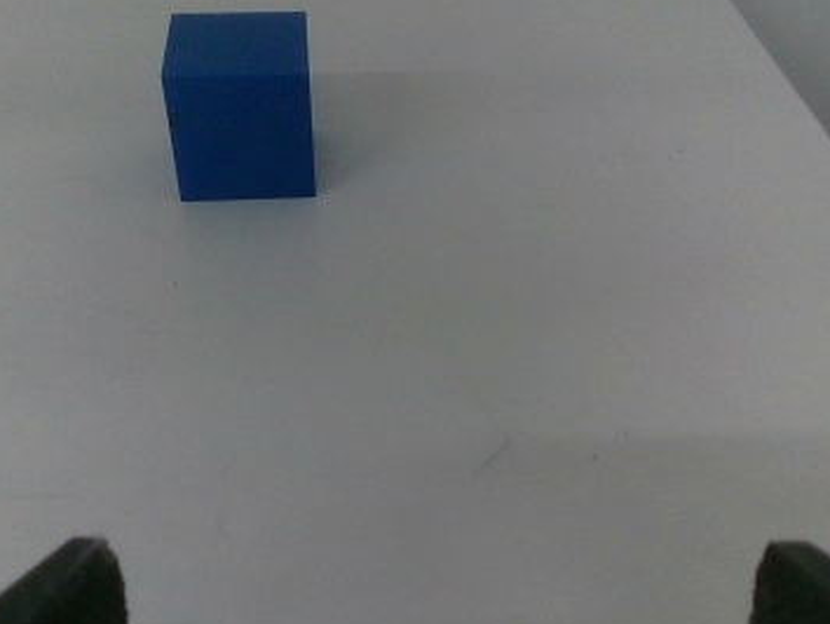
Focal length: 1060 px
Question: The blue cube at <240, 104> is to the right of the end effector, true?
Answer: No

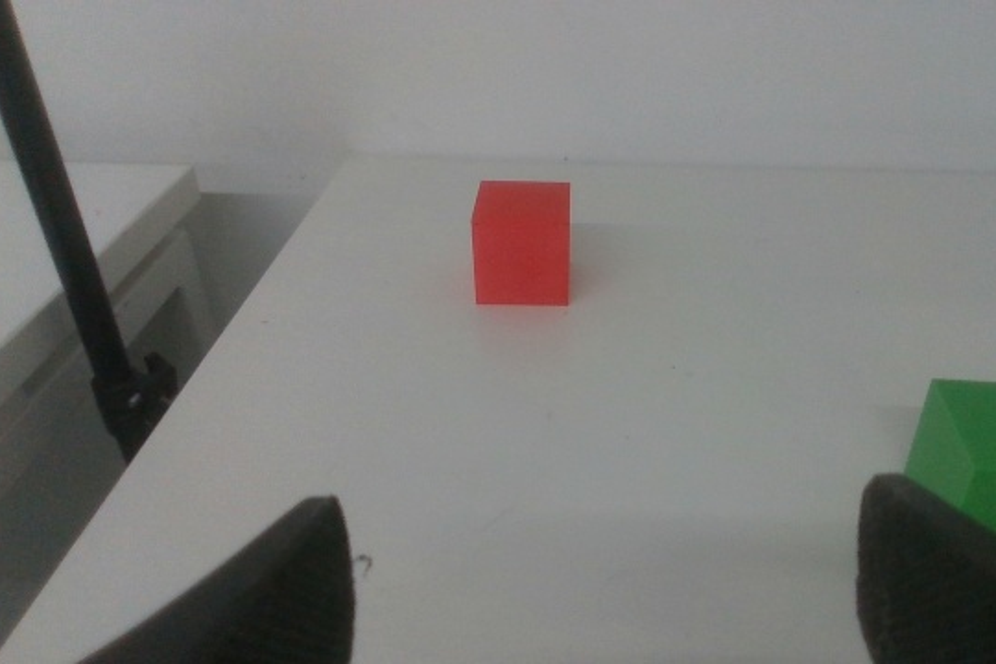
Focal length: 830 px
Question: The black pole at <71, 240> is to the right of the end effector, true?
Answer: No

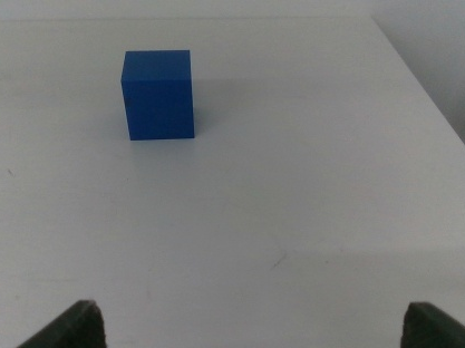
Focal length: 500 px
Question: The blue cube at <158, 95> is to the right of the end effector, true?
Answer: No

